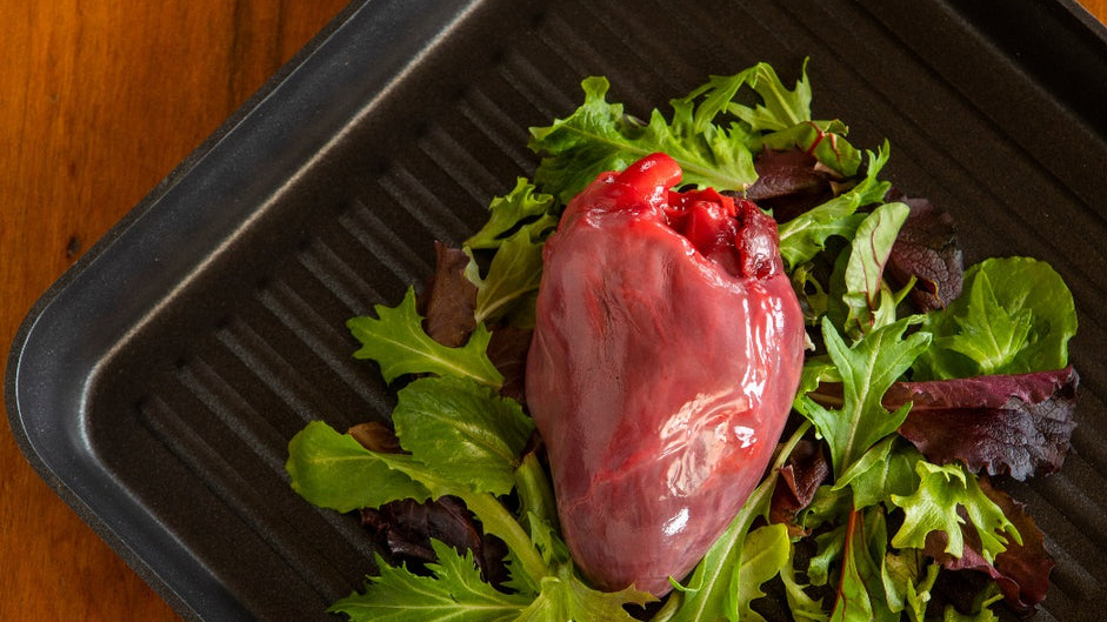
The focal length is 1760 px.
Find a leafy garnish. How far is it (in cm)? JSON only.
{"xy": [1001, 322], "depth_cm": 49.9}
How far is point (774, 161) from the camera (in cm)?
51.2
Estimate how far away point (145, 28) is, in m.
0.541
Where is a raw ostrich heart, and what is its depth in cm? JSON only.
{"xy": [660, 368], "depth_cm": 44.7}
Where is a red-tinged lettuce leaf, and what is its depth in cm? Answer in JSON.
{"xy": [991, 420], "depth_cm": 48.9}
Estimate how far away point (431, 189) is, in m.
0.525
